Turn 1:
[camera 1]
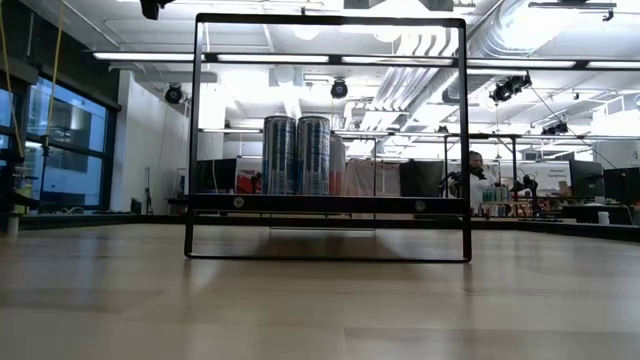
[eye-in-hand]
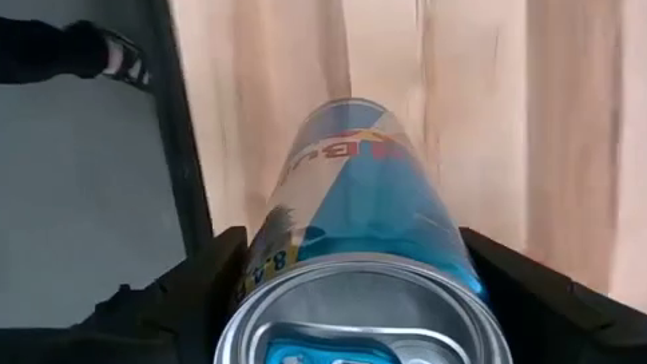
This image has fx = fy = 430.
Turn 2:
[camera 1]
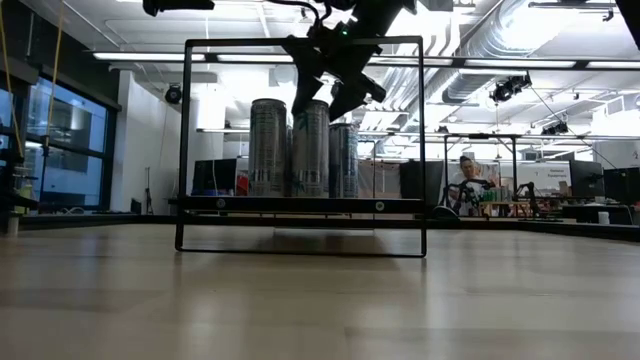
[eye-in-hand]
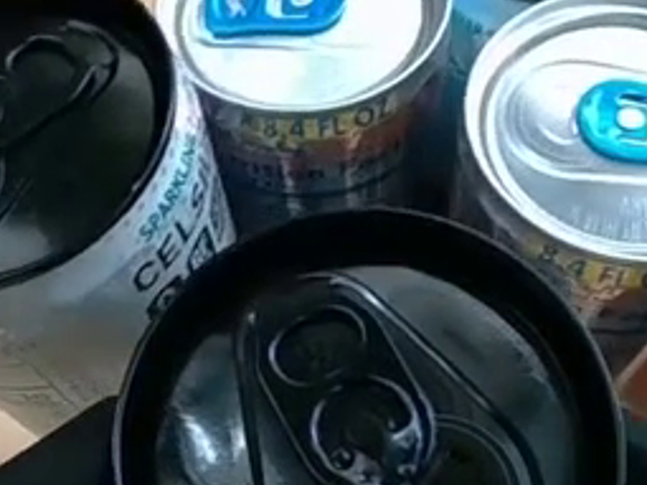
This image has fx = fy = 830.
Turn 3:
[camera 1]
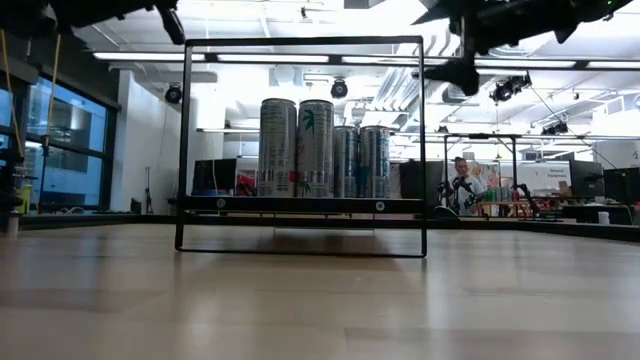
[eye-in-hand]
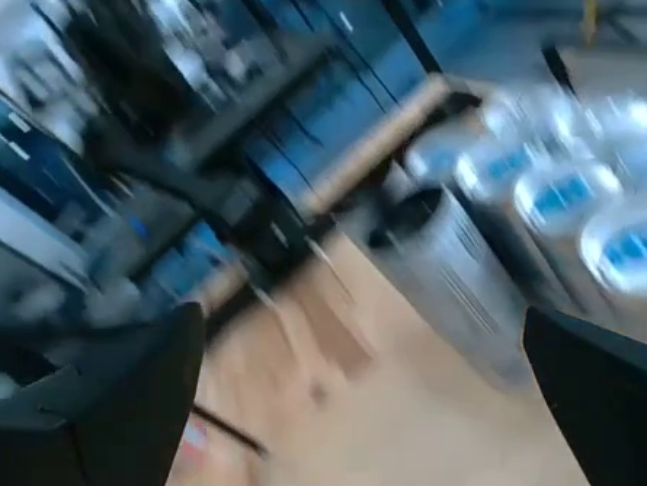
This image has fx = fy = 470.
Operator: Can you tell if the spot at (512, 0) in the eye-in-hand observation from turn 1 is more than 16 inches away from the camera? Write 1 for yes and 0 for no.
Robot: 0
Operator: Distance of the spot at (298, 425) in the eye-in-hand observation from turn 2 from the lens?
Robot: 3.6 inches.
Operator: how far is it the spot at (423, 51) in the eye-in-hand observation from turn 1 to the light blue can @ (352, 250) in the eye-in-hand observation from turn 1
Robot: 6.6 inches.
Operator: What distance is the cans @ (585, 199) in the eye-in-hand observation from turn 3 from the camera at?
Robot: 8.6 inches.
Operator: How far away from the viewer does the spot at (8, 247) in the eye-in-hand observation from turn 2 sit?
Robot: 4.1 inches.
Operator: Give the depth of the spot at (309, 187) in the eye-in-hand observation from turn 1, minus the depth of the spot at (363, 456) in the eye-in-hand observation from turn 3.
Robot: -10.3 inches.
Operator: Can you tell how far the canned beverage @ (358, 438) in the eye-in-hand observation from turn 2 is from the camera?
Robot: 3.6 inches.
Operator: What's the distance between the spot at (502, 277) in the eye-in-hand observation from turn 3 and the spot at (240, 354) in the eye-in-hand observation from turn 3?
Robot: 18.4 inches.
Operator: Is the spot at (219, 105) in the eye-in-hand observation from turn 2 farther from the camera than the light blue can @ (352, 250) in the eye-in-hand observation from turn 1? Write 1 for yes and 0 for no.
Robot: 1
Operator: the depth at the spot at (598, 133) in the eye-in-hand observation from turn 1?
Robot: 8.5 inches.
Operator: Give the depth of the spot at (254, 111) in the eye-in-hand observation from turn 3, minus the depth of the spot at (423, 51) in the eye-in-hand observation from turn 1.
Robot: 31.2 inches.
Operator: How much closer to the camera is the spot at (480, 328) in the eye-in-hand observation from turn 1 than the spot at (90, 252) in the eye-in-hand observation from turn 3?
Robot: 116.2 inches.
